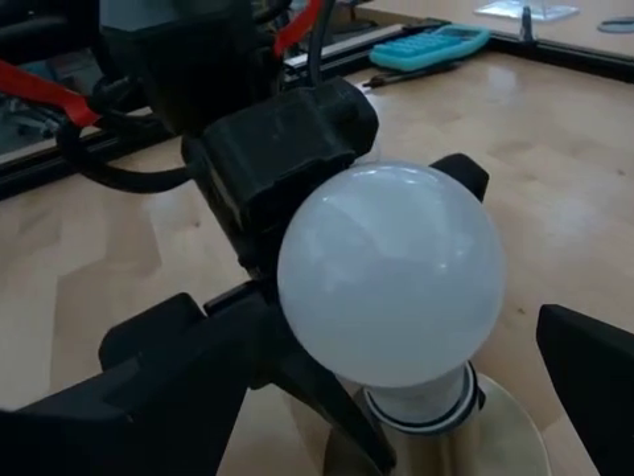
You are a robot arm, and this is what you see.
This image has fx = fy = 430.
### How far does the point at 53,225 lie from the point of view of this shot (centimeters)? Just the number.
48.3

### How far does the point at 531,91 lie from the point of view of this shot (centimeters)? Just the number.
48.6

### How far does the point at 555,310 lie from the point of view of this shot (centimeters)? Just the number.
9.6

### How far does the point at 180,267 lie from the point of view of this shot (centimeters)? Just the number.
37.2

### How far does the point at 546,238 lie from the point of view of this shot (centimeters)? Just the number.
29.5

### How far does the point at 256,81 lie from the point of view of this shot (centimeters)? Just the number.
20.7

